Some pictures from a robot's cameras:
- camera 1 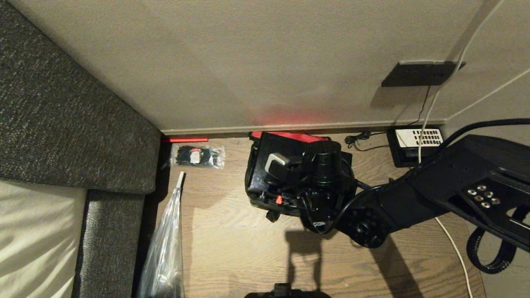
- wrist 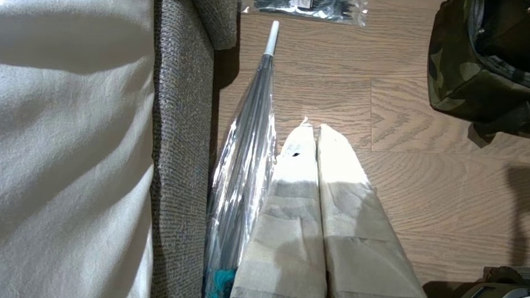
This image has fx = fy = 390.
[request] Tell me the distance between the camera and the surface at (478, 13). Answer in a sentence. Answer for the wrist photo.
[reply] The surface at (478, 13) lies at roughly 52.3 cm from the camera.
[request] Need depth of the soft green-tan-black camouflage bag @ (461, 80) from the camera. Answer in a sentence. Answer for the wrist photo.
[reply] Looking through the camera, the soft green-tan-black camouflage bag @ (461, 80) is about 56.2 cm away.
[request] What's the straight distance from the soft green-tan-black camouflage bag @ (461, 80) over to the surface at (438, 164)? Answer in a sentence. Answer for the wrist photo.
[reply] The surface at (438, 164) lies at a distance from the soft green-tan-black camouflage bag @ (461, 80) of about 15.8 cm.
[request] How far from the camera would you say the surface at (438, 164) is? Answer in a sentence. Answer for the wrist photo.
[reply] From the lens, the surface at (438, 164) is about 65.5 cm away.
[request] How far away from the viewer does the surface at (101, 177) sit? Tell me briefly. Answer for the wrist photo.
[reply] The depth of the surface at (101, 177) is 24.3 cm.
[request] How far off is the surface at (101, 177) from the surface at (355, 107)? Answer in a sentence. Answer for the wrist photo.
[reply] The distance separating the surface at (355, 107) and the surface at (101, 177) is roughly 51.8 cm.
